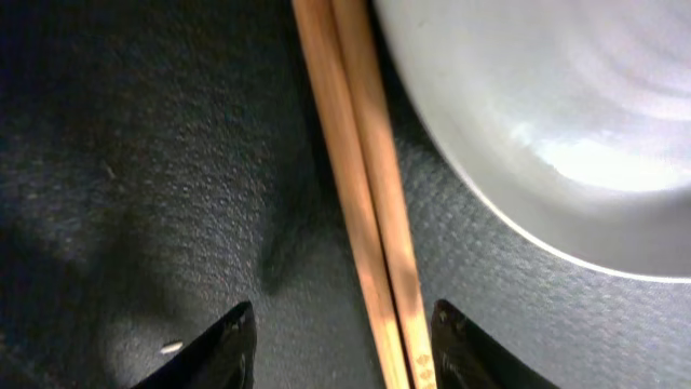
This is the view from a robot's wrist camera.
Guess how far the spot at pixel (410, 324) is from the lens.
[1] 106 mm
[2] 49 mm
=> [1]
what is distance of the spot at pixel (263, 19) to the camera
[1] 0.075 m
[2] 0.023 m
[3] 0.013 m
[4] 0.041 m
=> [1]
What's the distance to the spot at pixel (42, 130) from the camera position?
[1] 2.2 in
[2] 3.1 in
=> [2]
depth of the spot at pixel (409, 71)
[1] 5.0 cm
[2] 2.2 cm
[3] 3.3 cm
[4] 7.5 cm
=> [4]
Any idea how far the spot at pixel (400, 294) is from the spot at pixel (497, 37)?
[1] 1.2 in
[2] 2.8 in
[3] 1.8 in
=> [2]
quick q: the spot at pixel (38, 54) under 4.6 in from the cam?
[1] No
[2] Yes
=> [2]
